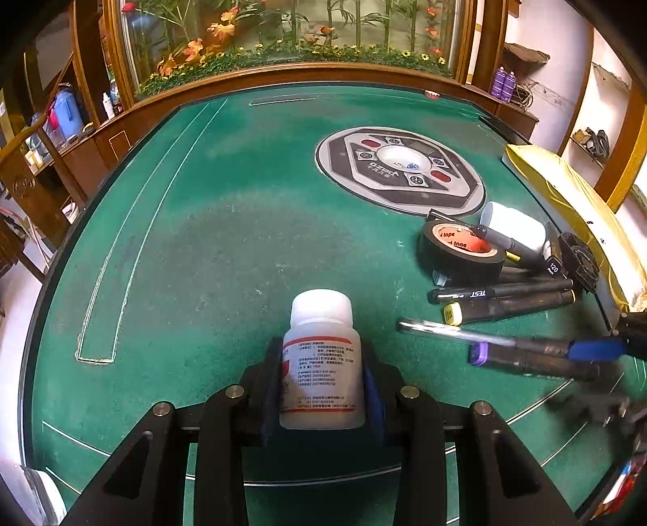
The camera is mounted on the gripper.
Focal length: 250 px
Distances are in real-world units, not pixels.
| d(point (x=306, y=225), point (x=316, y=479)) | 6.4 inches |
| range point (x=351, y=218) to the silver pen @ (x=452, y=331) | 4.3 inches |
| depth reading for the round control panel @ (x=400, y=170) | 8.9 inches |
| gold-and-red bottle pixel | not visible |
